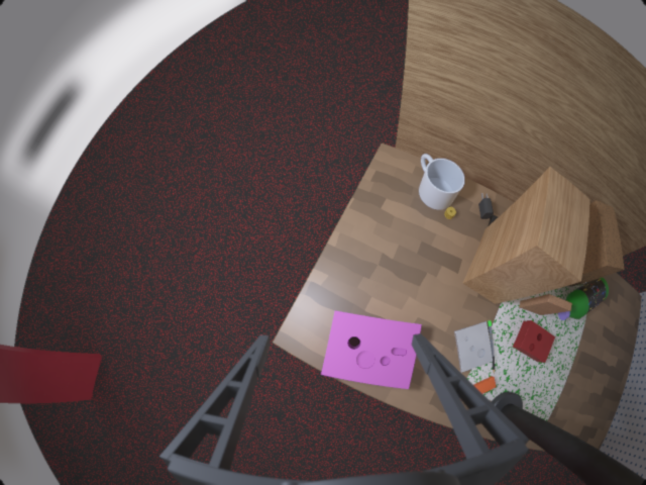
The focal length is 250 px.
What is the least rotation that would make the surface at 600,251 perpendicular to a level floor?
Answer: 2°.
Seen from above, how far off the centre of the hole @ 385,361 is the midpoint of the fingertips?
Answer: 78 mm.
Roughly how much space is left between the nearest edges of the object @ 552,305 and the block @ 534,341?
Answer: 25 mm.
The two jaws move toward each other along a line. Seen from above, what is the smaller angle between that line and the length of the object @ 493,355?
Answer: 85°.
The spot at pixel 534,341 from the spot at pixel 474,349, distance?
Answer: 144 mm.
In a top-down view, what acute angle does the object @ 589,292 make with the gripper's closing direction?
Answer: 12°.
